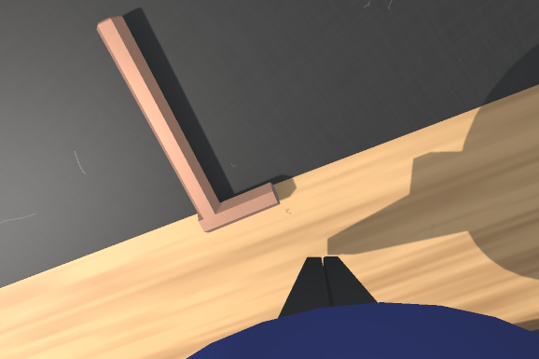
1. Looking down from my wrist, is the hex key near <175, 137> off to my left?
yes
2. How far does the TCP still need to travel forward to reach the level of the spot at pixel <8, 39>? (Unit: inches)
0.3
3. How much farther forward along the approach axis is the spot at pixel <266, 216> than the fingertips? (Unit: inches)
0.3
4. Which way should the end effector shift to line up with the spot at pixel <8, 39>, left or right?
left
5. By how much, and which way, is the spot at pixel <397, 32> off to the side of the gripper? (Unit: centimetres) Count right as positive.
2.1
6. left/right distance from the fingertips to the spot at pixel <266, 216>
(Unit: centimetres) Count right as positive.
-1.9
